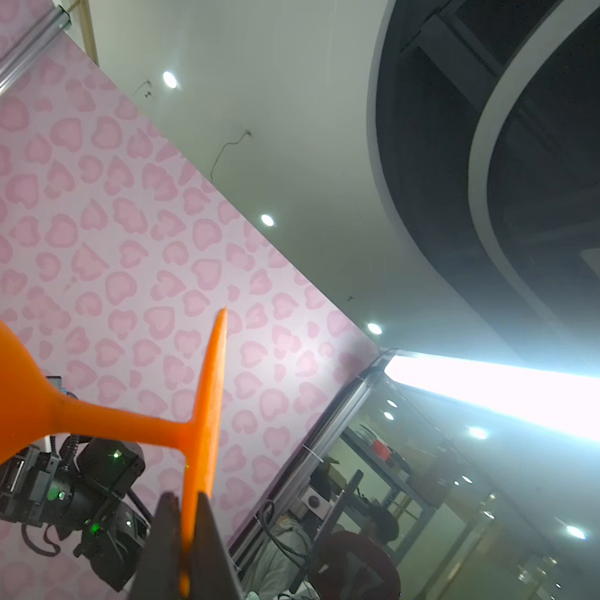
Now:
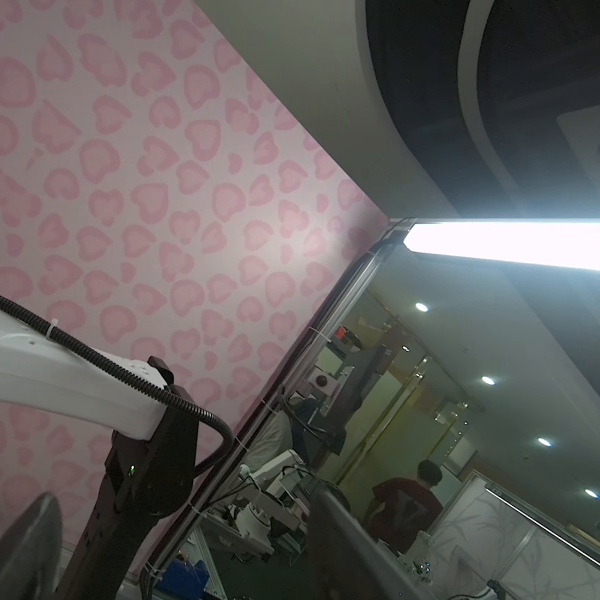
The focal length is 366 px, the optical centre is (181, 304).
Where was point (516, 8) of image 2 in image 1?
[521, 159]
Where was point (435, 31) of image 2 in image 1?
[449, 173]
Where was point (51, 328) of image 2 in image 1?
moved
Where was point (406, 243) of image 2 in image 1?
[387, 373]
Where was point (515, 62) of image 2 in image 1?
[529, 201]
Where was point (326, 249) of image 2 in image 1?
[318, 371]
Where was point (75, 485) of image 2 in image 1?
[66, 582]
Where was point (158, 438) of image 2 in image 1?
moved
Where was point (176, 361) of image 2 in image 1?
[173, 465]
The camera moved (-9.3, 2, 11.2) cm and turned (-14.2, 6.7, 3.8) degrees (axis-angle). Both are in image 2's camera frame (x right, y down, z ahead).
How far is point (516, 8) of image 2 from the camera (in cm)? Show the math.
Match in image 1: (521, 159)
Lens distortion: small, but non-square pixels can throw off triangulation
Estimated depth ≈ 158.9 cm
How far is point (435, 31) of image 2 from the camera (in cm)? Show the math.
Match in image 1: (449, 173)
Lens distortion: small, but non-square pixels can throw off triangulation
Estimated depth ≈ 187.3 cm
